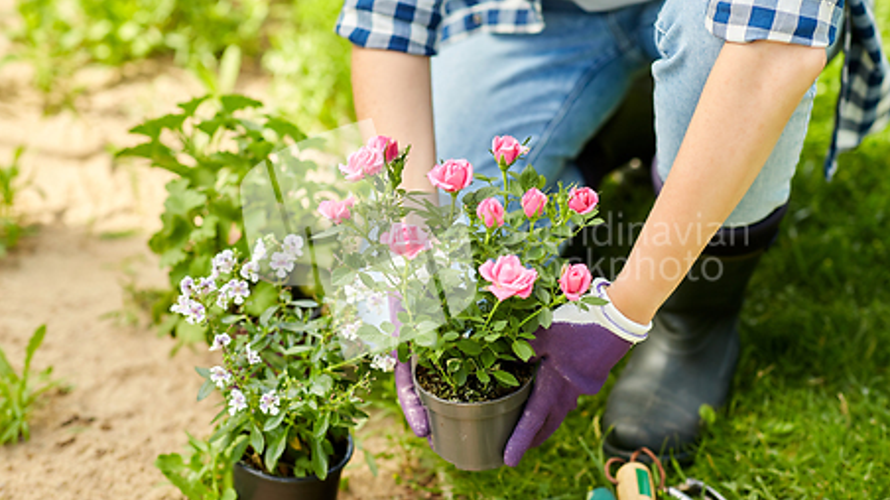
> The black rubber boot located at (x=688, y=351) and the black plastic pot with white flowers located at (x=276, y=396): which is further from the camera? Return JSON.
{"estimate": "black rubber boot"}
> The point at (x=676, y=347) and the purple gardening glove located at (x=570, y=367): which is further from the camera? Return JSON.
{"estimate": "point at (x=676, y=347)"}
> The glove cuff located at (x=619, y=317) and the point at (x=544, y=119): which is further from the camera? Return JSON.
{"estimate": "point at (x=544, y=119)"}
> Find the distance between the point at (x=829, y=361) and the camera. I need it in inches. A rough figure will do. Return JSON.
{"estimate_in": 51}
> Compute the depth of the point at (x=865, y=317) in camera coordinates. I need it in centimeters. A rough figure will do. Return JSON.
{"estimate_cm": 135}
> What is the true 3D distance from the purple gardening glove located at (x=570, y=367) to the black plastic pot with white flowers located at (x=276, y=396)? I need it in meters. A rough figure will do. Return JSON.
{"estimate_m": 0.25}
